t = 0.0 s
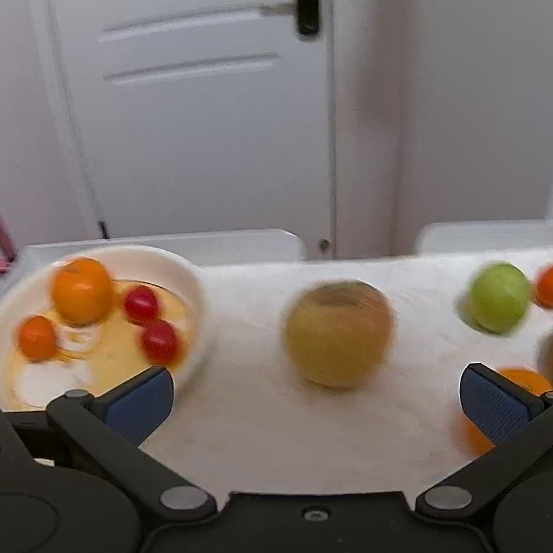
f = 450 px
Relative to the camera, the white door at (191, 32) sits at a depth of 1031 millimetres.
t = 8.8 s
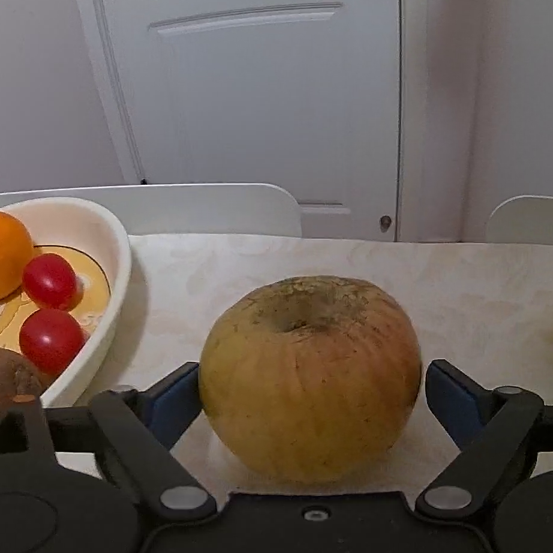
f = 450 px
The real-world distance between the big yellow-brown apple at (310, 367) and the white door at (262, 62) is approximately 1069 millimetres.
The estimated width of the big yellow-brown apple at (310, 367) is 66 millimetres.
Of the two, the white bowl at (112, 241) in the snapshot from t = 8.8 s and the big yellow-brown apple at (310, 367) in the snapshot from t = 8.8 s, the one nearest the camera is the big yellow-brown apple.
